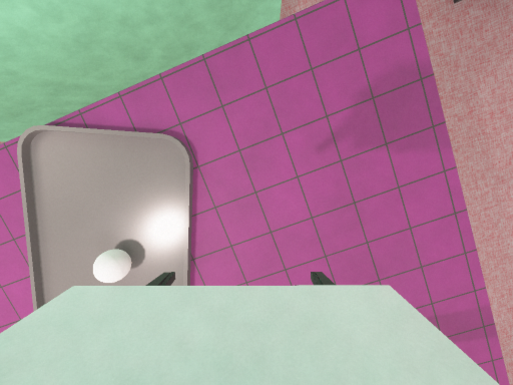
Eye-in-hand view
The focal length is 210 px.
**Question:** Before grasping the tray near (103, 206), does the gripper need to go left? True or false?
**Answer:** true

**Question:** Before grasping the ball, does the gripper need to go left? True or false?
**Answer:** true

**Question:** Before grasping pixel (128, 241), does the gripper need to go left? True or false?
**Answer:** true

